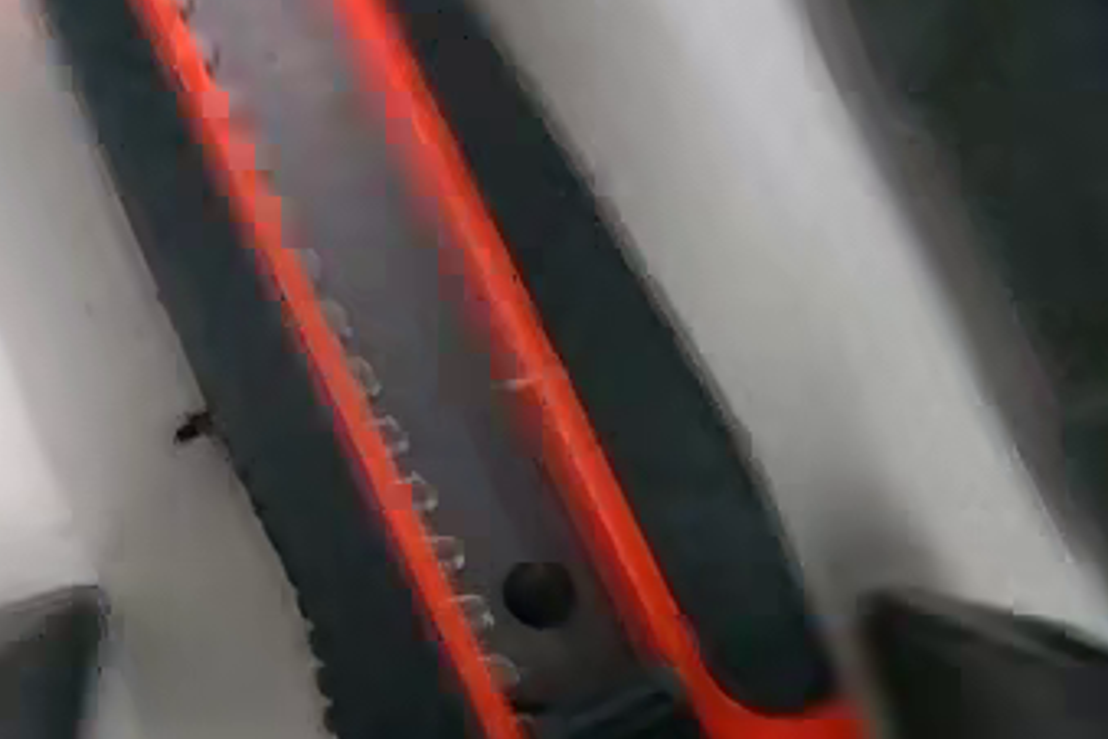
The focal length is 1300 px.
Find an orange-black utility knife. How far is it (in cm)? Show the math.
Location: (452, 498)
Endpoints: (293, 587), (727, 422)
Size in pixels = √((727 - 293)² + (587 - 422)²) = 464 px
True size ≈ 3.3 cm
Distance from the camera = focal length · true size / size in pixels = 1300 · 3.3 / 464 = 9.2 cm
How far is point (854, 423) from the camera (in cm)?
10.7
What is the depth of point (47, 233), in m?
0.105
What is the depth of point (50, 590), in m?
0.102
